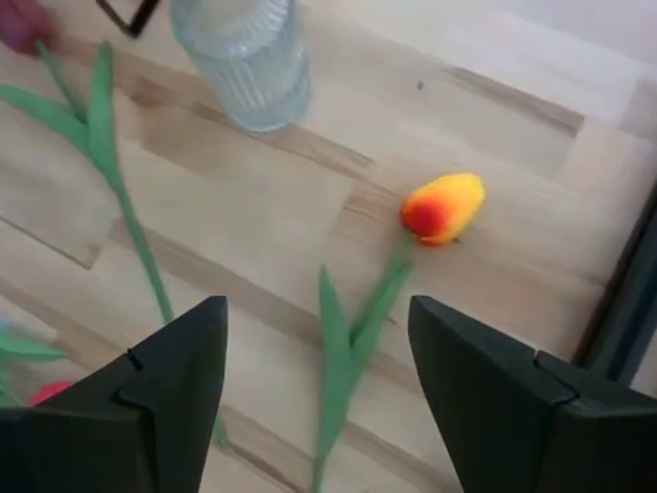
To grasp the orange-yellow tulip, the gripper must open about 32 millimetres.
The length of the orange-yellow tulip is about 46 millimetres.
